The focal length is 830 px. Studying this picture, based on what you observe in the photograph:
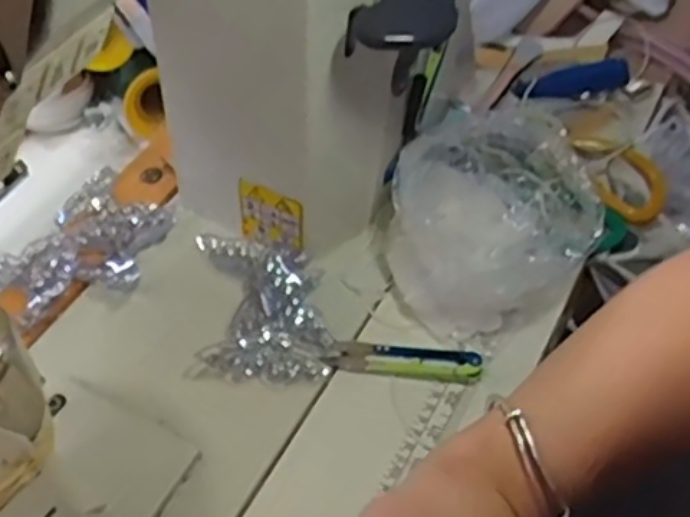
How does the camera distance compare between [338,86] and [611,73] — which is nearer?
[338,86]

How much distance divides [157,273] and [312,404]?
0.487 ft

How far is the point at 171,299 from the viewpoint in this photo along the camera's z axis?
1.821 feet

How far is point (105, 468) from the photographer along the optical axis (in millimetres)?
474

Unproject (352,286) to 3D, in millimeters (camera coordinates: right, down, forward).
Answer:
(5, 20, 577)

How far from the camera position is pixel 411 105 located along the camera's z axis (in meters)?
0.57

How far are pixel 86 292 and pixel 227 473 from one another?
16.7 cm

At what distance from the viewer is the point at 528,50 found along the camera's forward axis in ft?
2.42

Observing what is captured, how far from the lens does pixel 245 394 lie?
1.684 ft

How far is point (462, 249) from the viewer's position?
49.8cm

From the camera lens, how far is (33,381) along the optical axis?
1.184 ft

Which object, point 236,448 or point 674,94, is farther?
point 674,94

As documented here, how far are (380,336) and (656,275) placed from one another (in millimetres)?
210

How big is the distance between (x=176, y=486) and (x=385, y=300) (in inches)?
7.28

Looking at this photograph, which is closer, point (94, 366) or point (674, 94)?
point (94, 366)

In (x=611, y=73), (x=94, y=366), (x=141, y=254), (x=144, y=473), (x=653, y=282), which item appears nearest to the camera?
(x=653, y=282)

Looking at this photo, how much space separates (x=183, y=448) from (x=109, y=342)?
9.6 cm

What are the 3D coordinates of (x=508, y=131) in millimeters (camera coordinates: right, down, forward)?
(108, -85, 551)

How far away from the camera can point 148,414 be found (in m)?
0.50

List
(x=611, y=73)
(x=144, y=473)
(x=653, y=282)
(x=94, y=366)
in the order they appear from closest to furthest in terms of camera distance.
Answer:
(x=653, y=282) → (x=144, y=473) → (x=94, y=366) → (x=611, y=73)

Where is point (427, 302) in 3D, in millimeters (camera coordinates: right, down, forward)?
(54, 29, 540)

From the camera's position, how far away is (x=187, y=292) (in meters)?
0.56

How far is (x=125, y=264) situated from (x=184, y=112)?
0.11 meters
